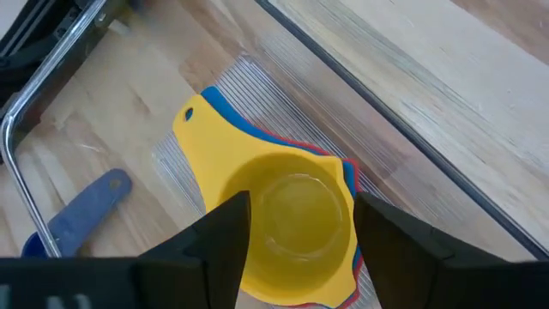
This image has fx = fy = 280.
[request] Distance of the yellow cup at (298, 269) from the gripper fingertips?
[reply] 65 millimetres.
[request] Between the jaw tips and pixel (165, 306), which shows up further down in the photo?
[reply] Pixel (165, 306).
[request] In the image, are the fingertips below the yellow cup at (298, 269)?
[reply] No.
